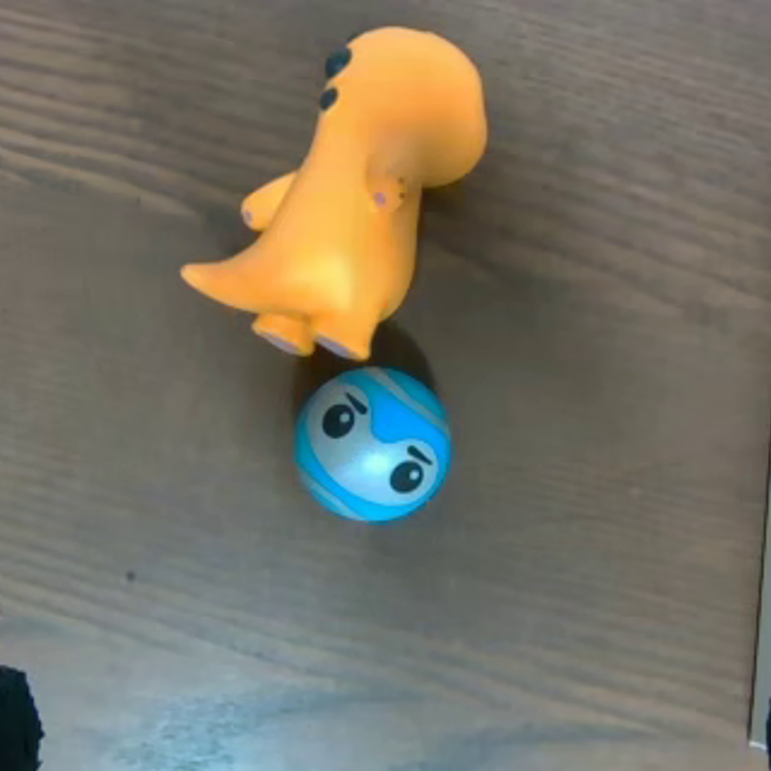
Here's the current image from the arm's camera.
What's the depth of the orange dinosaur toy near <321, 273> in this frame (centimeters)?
around 28.2 cm

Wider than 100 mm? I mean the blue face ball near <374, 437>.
nope

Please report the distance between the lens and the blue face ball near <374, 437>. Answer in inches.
around 10.7 in

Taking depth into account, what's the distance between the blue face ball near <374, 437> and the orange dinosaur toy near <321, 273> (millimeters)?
around 63 mm

